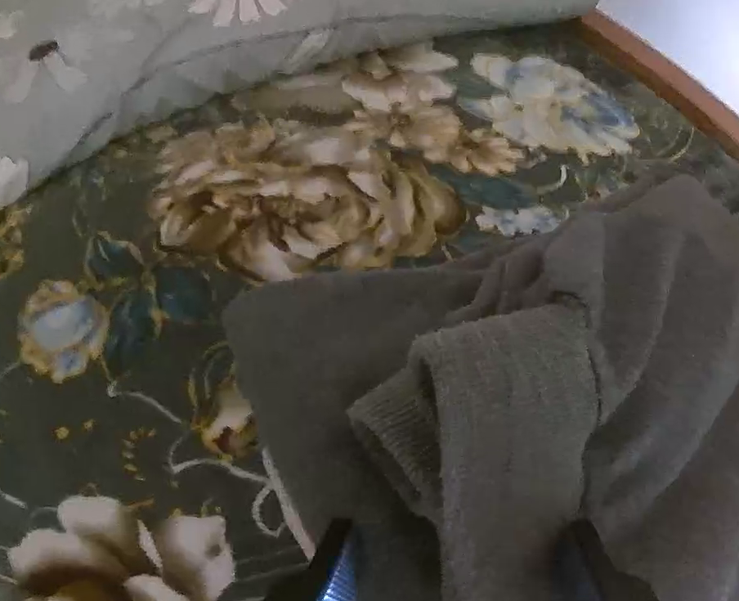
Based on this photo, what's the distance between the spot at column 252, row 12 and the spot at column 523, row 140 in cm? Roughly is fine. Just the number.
28
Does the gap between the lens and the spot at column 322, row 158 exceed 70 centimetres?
No
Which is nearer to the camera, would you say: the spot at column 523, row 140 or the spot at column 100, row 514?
spot at column 100, row 514
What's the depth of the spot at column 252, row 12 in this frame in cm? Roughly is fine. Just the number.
42
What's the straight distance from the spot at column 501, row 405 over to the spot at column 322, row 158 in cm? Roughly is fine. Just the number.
32
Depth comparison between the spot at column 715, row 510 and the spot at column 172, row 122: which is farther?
spot at column 172, row 122
